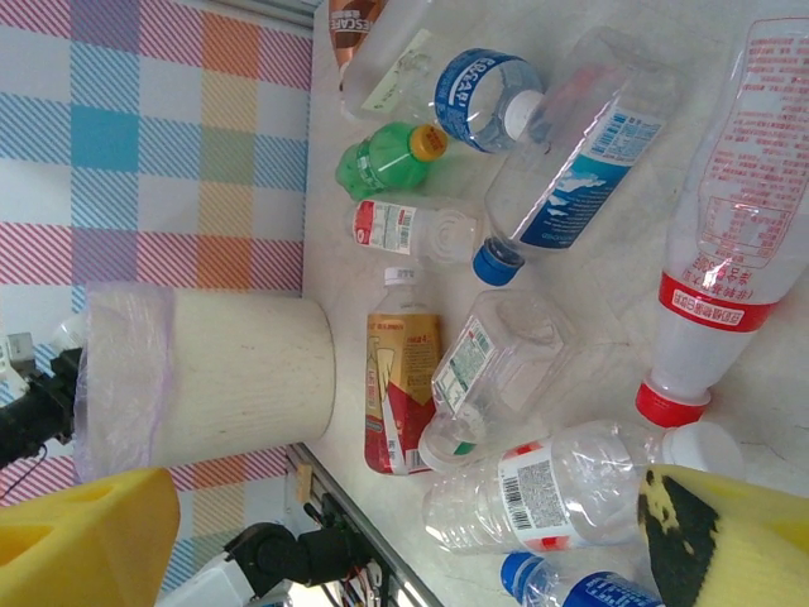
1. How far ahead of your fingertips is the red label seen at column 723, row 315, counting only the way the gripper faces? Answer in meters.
0.115 m
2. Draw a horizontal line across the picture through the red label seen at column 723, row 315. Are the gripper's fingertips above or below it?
below
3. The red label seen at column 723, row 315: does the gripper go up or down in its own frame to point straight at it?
down
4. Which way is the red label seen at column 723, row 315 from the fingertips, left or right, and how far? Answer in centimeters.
right 13.3 cm
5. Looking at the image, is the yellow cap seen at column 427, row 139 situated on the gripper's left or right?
right
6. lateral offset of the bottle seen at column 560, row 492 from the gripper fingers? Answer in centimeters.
right 8.1 cm
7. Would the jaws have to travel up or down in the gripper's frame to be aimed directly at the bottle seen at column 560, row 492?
down
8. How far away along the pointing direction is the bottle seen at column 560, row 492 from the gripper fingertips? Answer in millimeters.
119 mm
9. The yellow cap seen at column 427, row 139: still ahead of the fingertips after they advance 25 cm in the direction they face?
yes
